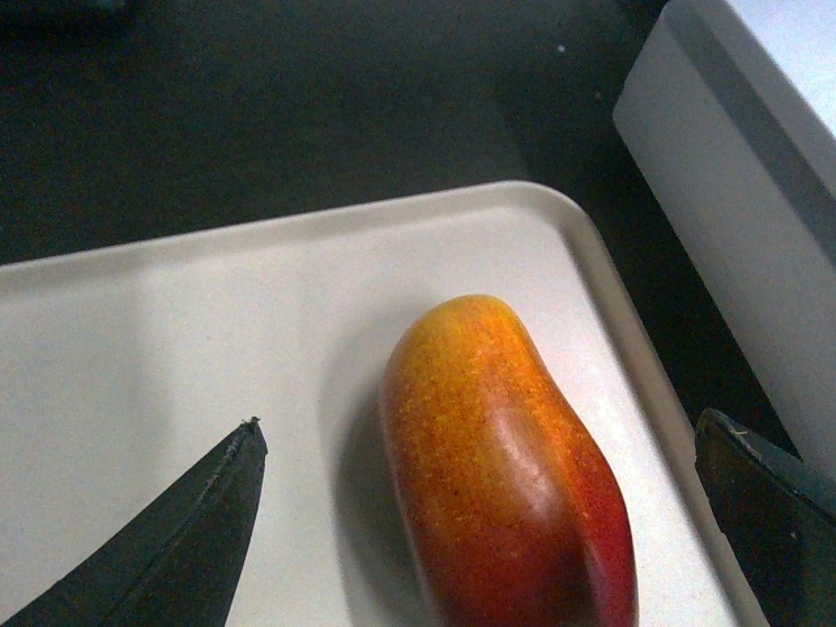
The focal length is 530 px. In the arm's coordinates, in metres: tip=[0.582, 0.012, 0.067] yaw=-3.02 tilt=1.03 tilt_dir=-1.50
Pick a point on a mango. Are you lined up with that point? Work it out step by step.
Mango: at (504, 472)
Spot straight below the gripper: (463, 476)
Offset right in the image ≈ 0.010 m
Offset up in the image ≈ 0.001 m
Image right, in the arm's axes = (cos(yaw), sin(yaw)) = (cos(-3.02), sin(-3.02)) = (-0.993, -0.121)
Image up, in the arm's axes = (-sin(yaw), cos(yaw)) = (0.121, -0.993)
Move = offset right × image right + offset up × image up = 0.010 × (-0.993, -0.121) + 0.001 × (0.121, -0.993) = (-0.010, -0.002) m
Goal = tip + move = (0.582, 0.012) + (-0.010, -0.002) = (0.572, 0.010) m
Distance to move = √((-0.010)² + (-0.002)²) = 0.010 m
Lined up (within 0.02 m)? 0.010 < 0.02, so yes
